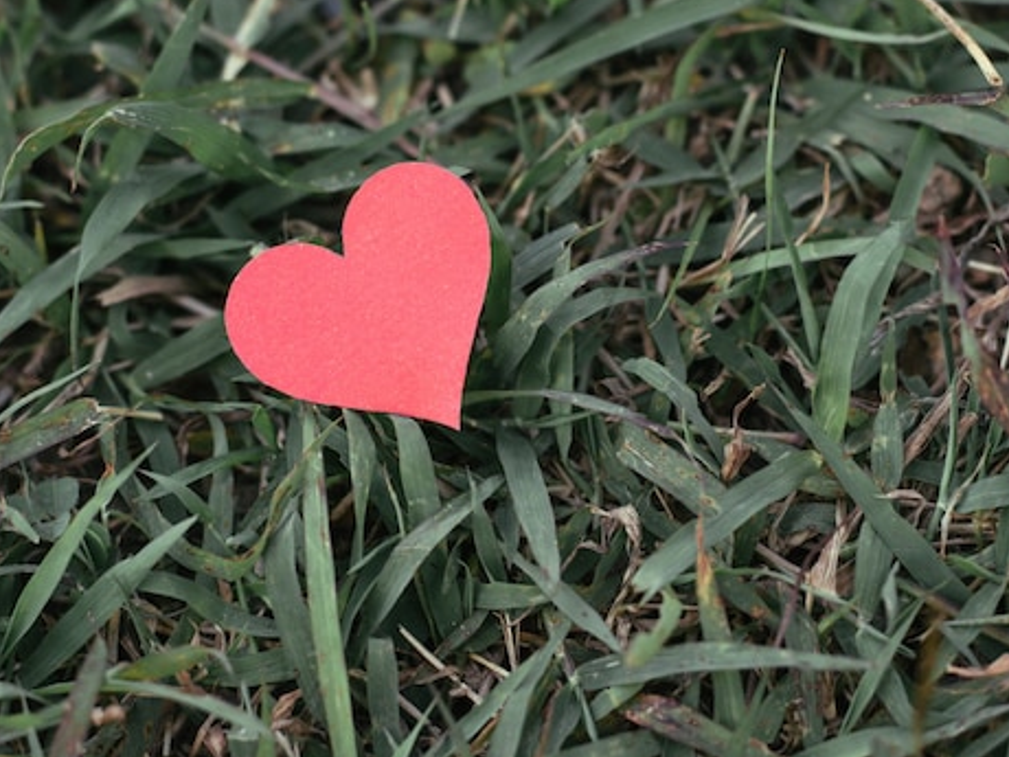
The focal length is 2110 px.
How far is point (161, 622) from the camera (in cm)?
39.2
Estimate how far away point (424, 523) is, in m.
0.384
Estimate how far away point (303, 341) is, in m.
0.382
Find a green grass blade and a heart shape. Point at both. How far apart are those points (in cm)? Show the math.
Green grass blade: at (854, 325), depth ≈ 38.8 cm
Heart shape: at (373, 301), depth ≈ 38.2 cm
Gap in the image plane ≈ 8.8 cm
Depth gap = 38.8 - 38.2 = 0.6 cm
Distance = √(gap in the image plane² + depth gap²) = √(8.8² + 0.6²) = 8.8 cm
